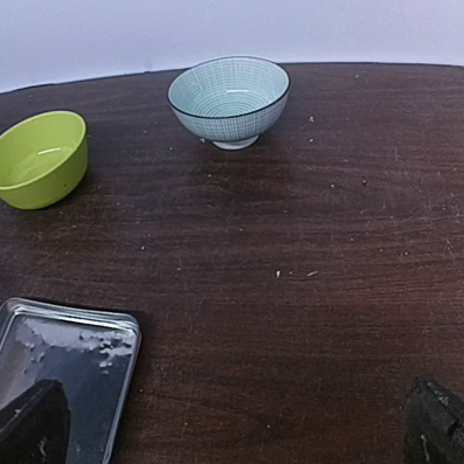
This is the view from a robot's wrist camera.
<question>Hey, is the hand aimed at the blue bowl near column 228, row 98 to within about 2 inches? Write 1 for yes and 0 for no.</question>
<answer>1</answer>
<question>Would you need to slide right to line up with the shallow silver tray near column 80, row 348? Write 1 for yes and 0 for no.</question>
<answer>0</answer>
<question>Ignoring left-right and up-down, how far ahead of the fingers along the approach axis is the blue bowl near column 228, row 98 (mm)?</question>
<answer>That'd be 336 millimeters.</answer>
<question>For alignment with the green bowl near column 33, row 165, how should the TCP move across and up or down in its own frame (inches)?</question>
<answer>Move 8.1 inches left and 1.4 inches down.</answer>
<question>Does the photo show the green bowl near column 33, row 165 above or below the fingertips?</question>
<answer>In the photo, the green bowl near column 33, row 165 is above the fingertips.</answer>
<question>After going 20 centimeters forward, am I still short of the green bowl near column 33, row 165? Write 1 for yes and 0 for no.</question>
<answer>1</answer>
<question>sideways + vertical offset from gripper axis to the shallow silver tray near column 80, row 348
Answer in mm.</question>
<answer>It's 102 millimeters left and 106 millimeters down.</answer>
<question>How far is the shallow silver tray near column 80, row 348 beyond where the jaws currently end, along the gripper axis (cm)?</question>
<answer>11.7 centimeters or so.</answer>
